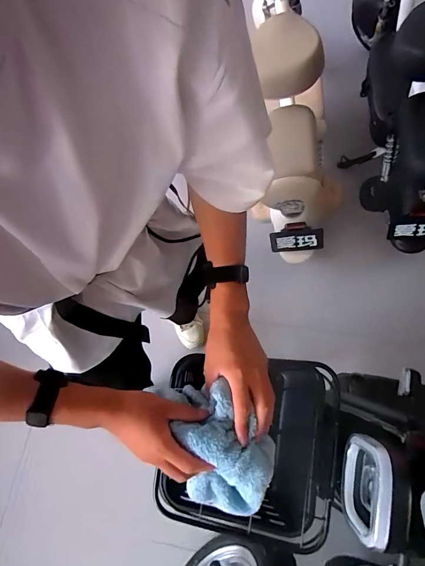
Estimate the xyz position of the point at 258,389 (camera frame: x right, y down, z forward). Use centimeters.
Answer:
(5.5, 12.7, 42.1)

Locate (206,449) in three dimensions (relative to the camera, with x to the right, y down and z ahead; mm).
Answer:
(-7, 189, 398)

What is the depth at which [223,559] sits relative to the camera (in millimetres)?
1042

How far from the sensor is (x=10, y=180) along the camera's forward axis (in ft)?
0.78

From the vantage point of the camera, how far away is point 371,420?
0.61 meters

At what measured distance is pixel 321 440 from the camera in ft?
2.12

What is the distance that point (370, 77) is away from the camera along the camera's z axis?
144.7 centimetres

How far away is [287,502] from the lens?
0.68 m

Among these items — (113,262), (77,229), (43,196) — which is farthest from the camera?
(113,262)

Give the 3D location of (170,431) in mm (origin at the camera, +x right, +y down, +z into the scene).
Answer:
(-49, 172, 408)

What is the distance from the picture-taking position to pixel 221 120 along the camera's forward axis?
297 millimetres

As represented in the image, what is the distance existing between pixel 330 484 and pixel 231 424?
0.30m

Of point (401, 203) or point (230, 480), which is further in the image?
point (401, 203)

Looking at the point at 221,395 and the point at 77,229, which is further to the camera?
the point at 221,395

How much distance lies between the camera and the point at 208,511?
614 millimetres

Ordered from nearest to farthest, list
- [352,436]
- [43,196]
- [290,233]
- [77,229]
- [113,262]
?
[43,196]
[77,229]
[113,262]
[352,436]
[290,233]

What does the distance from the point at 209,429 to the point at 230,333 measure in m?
0.11

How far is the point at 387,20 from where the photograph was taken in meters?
1.51

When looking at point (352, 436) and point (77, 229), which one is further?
point (352, 436)

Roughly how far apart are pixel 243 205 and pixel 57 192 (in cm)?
21.1

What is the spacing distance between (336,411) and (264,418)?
28.3 centimetres

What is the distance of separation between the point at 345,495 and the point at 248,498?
21.3cm
